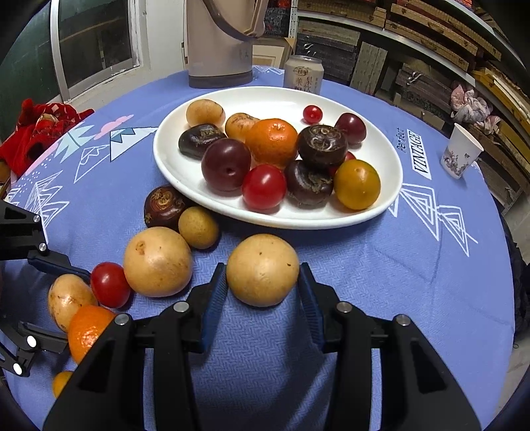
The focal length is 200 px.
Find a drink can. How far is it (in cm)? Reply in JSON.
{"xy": [303, 75], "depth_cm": 25.4}
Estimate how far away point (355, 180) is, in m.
0.130
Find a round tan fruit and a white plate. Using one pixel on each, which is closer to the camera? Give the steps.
Round tan fruit: at (262, 269), depth ~ 10.2 cm
White plate: at (381, 143), depth ~ 20.1 cm
Comparison: 10.2 < 20.1
Answer: round tan fruit
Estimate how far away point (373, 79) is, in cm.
87.0
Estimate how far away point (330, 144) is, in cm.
13.6
